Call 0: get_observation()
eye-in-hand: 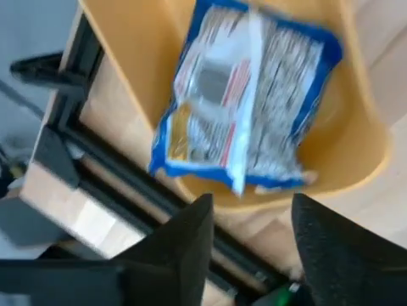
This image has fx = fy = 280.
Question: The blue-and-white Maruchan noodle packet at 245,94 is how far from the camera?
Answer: I'd say 16.8 cm.

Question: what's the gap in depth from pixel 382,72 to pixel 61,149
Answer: Estimated 12.1 cm.

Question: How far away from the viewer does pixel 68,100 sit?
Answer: About 29.1 cm from the camera.

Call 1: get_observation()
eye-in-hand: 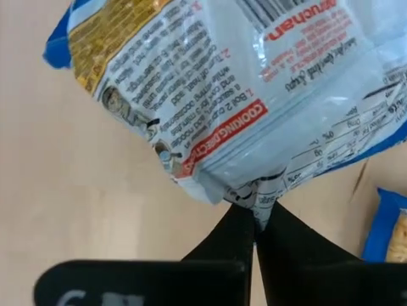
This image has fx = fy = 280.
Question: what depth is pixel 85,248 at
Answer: About 19.2 cm.

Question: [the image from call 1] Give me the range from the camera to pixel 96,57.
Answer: That's 8.0 cm.

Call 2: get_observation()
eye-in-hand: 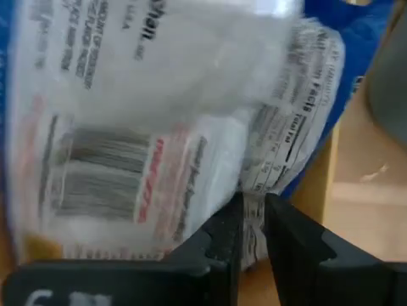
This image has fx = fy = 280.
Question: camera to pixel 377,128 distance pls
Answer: 18.2 cm, roughly.

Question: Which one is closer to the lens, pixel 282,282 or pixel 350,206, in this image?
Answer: Pixel 282,282.

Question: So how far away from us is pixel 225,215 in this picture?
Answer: Close to 8.3 cm.

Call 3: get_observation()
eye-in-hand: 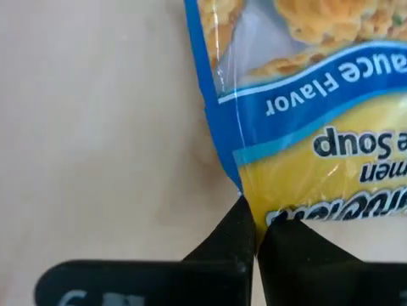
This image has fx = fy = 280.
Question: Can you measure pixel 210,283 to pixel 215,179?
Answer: Straight line: 10.1 cm.

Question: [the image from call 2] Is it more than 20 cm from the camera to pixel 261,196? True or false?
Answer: False.

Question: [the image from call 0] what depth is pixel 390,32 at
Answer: Around 18.5 cm.

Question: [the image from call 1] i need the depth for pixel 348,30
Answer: 6.9 cm.

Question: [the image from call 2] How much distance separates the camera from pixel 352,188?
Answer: I'd say 17.3 cm.

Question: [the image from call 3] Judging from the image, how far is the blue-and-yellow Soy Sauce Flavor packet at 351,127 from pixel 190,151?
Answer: Roughly 7.2 cm in a straight line.

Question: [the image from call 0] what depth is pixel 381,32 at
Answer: I'd estimate 18.7 cm.

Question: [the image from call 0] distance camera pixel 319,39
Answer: I'd say 17.8 cm.

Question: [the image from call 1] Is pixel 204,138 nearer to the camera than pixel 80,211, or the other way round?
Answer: I'd say pixel 204,138.

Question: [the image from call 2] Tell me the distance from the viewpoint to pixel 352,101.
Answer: Approximately 18.1 cm.

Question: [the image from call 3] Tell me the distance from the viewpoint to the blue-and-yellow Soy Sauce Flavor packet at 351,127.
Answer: 8.9 cm, roughly.

